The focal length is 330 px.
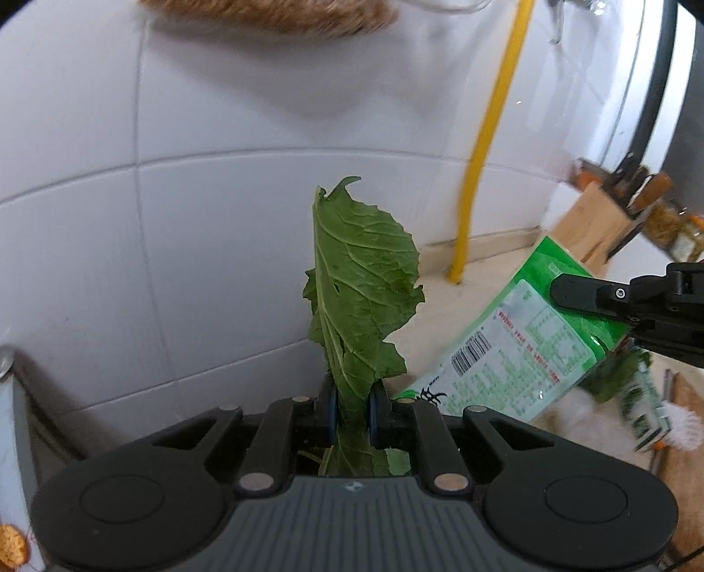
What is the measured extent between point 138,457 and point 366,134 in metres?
0.31

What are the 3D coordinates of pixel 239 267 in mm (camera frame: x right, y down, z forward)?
(-108, -18, 308)

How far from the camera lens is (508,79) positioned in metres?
0.33

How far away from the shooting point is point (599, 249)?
490 mm

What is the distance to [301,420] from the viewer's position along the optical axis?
92 mm

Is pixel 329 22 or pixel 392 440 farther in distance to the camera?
pixel 329 22

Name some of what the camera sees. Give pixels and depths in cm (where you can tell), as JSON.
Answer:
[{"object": "green leaf", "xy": [360, 283], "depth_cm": 12.1}, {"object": "white tiled wall", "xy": [208, 211], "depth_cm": 25.4}, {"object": "wooden knife block", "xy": [591, 229], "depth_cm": 49.8}, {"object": "yellow pipe", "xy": [484, 145], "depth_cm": 38.4}, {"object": "green wrapper", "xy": [524, 349]}]

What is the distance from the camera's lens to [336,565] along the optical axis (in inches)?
1.40

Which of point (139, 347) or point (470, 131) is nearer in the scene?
point (139, 347)

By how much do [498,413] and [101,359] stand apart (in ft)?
1.11

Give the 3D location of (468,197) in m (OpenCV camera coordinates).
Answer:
(0.159, -0.123, 0.425)

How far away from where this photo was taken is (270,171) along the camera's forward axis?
267mm

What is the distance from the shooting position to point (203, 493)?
4.9cm

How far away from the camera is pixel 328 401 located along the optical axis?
0.339ft

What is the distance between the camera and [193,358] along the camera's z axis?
1.091 feet

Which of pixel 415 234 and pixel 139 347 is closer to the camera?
pixel 139 347

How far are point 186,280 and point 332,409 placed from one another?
0.772 ft

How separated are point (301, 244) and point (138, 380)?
9.24 inches
